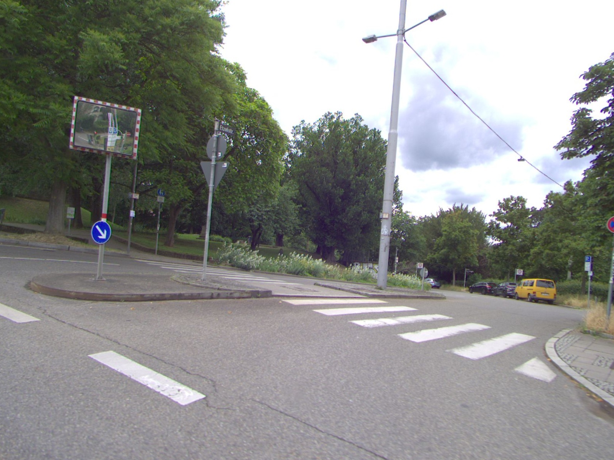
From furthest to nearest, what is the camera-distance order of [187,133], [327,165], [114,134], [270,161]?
[327,165] > [114,134] > [270,161] > [187,133]

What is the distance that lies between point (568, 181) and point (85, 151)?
35.2 metres

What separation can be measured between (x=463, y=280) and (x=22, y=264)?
62786 mm

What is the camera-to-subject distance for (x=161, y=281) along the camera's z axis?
8.50 meters

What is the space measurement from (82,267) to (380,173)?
29.5 meters

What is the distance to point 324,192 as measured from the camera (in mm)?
32593

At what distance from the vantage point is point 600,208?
925 centimetres

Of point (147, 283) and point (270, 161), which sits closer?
point (147, 283)

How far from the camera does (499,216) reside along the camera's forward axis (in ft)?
136

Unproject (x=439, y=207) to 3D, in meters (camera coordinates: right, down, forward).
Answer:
(23.43, -3.76, 65.59)

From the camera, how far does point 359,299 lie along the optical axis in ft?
36.8

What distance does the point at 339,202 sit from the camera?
34095mm

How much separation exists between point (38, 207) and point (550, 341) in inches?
1828

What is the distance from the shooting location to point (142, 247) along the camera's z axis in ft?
71.1

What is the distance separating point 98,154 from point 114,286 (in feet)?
7.83

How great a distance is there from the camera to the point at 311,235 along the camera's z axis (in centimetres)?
3538

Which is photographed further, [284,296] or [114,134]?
[114,134]

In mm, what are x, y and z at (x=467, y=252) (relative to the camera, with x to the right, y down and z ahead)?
(23836, 3258, 54901)

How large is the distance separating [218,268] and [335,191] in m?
17.3

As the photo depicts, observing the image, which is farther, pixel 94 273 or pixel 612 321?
pixel 612 321

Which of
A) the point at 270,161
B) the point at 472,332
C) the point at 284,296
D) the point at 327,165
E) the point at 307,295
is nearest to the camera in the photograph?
the point at 472,332

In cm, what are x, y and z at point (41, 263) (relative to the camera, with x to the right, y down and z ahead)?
(-659, 82, 982)

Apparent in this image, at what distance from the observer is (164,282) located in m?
8.38
